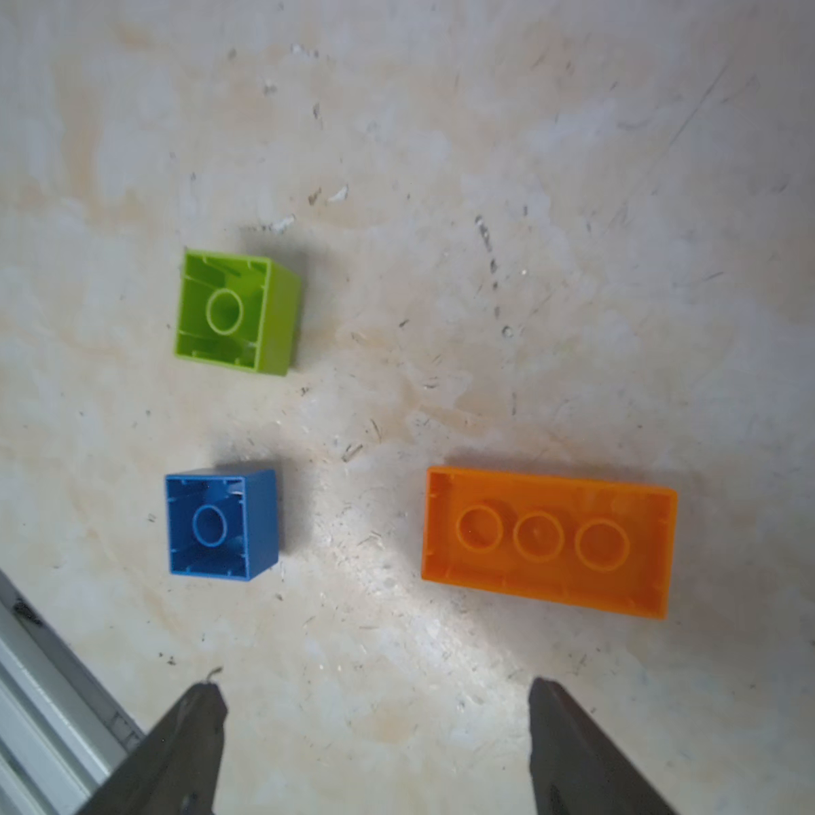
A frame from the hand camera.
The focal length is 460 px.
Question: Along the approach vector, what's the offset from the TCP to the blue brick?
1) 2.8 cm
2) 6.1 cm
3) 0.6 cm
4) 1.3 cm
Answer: 2

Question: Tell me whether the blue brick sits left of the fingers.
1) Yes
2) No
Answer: 1

